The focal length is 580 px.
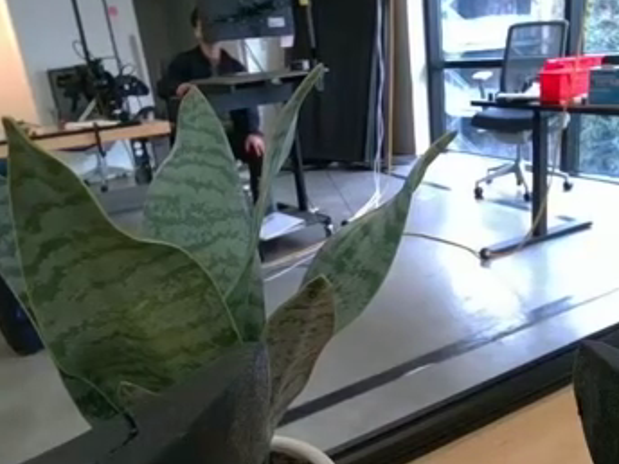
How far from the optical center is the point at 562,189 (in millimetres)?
3983

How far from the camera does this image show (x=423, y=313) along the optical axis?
253.9cm

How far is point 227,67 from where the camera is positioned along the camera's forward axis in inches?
144.95

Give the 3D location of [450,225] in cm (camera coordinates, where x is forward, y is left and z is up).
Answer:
(362.3, -89.5, 4.0)

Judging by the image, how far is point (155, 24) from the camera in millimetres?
4380

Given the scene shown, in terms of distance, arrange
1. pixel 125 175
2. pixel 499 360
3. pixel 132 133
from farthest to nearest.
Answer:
pixel 125 175 → pixel 132 133 → pixel 499 360

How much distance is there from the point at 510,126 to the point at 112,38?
8.647ft

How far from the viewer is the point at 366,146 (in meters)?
4.670

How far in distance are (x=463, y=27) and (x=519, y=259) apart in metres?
2.525

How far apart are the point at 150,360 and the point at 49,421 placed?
221.4 cm

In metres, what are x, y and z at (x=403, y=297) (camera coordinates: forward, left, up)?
(2.718, -0.450, -0.311)

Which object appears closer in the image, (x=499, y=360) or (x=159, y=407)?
(x=159, y=407)

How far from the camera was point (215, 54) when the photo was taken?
3.631m

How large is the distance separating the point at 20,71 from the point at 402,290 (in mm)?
2800

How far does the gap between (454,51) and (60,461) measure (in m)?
5.169

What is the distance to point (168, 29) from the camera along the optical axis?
4376mm

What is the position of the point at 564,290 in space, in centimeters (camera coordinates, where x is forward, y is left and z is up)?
(255.8, -117.0, -26.6)

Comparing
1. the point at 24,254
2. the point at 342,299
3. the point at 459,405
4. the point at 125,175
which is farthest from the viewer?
the point at 125,175

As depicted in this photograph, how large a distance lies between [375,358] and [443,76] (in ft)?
11.242

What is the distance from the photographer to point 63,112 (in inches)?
142.54

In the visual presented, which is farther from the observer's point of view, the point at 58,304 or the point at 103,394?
the point at 103,394

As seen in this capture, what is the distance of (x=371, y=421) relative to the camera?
6.007ft

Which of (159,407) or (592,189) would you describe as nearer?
(159,407)
